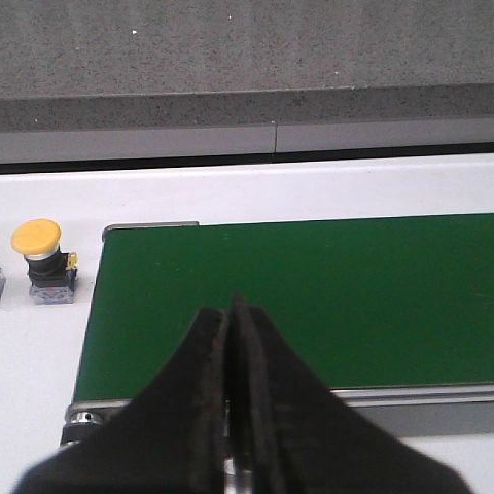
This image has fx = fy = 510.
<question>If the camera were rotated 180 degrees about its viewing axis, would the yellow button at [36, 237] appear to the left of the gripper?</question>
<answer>no</answer>
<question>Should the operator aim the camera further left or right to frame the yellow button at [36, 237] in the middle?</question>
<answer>left</answer>
